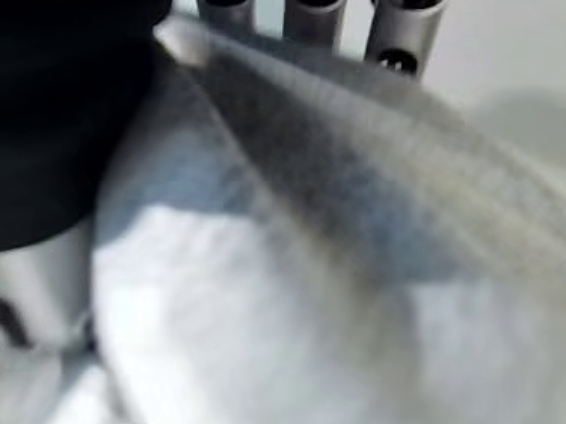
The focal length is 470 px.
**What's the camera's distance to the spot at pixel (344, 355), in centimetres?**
~8.0cm.

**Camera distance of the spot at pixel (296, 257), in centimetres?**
~8.5cm.

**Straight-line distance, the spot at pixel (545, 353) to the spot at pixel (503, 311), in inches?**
~0.4in.

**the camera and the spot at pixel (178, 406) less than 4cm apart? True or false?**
False.

